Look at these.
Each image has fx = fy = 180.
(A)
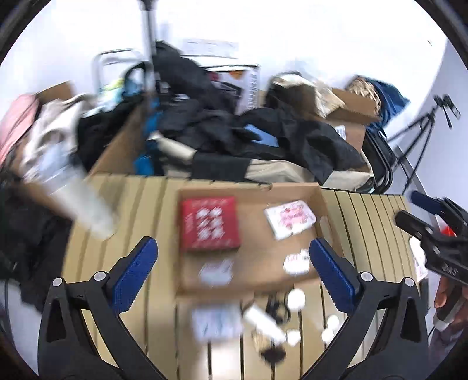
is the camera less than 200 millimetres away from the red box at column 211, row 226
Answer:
No.
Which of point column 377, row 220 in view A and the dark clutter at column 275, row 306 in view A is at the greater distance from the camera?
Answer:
point column 377, row 220 in view A
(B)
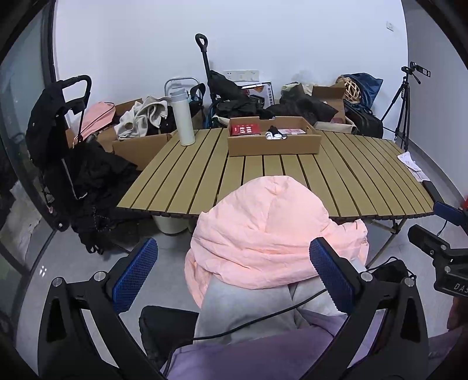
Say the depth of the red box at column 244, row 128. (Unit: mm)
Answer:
685
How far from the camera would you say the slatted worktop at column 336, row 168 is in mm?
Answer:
499
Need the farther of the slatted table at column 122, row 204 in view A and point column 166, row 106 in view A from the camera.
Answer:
point column 166, row 106 in view A
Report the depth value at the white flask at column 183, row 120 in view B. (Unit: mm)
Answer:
628
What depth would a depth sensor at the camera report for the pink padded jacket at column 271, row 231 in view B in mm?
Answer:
279
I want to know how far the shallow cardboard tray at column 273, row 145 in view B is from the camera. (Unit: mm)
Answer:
552
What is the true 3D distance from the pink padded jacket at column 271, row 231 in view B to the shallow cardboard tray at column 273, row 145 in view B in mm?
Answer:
347
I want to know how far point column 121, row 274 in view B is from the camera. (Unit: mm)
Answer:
66
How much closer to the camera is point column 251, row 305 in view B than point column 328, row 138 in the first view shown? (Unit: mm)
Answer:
179
